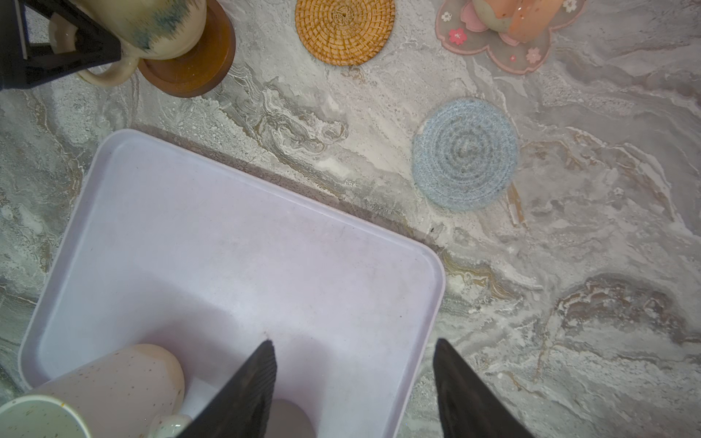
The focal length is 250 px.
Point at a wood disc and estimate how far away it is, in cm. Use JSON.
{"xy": [197, 68], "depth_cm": 26.4}
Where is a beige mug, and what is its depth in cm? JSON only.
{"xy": [163, 22], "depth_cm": 19.6}
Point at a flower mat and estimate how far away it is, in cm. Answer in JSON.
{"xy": [527, 57], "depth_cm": 25.8}
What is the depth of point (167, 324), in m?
0.26
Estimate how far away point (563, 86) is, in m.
0.26
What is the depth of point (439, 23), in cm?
26.4
